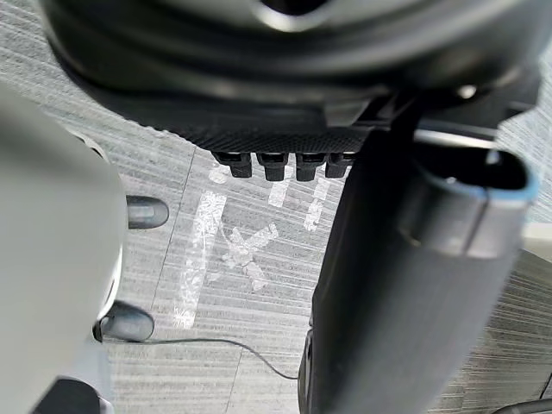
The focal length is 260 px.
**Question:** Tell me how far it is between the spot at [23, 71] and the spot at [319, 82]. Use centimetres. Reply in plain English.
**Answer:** The actual distance between the spot at [23, 71] and the spot at [319, 82] is close to 65.7 cm.

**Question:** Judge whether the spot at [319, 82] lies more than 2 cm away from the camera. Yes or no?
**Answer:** yes

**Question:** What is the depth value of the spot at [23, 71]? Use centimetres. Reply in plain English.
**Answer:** The estimated depth of the spot at [23, 71] from the camera is 43.8 cm.

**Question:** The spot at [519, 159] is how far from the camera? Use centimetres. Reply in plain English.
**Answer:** The spot at [519, 159] lies at roughly 4.5 cm from the camera.

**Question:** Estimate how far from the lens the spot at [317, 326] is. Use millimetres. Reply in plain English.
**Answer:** The distance between the lens and the spot at [317, 326] is 66 mm.

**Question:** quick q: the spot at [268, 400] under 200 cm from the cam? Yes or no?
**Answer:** yes

